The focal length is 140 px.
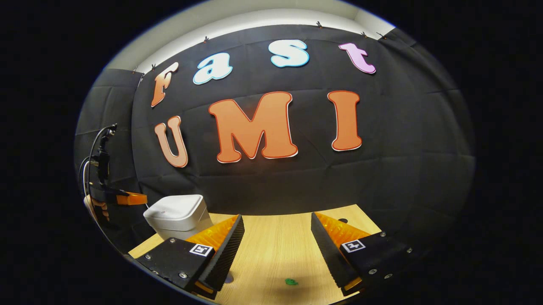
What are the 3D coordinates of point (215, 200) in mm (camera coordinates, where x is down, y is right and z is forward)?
(272, -307, 674)

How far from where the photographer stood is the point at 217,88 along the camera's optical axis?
1.696 ft

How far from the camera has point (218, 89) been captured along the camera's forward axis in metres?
0.519

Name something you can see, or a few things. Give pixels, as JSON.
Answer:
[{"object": "bin", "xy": [178, 215]}]

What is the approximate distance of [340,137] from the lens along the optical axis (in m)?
0.575

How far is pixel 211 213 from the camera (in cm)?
71.0

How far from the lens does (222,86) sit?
518 millimetres

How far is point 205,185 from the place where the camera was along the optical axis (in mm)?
646

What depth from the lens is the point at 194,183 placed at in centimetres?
64.2

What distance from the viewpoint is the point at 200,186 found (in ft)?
2.121
